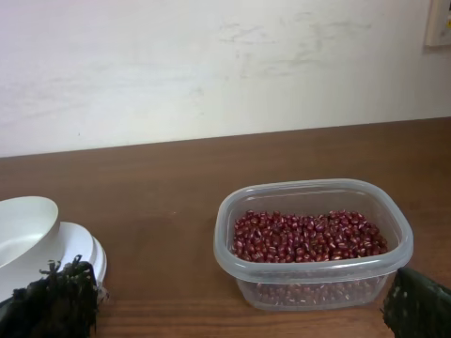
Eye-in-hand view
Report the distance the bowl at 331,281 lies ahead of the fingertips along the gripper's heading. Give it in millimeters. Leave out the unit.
92
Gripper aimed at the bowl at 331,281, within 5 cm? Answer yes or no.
No
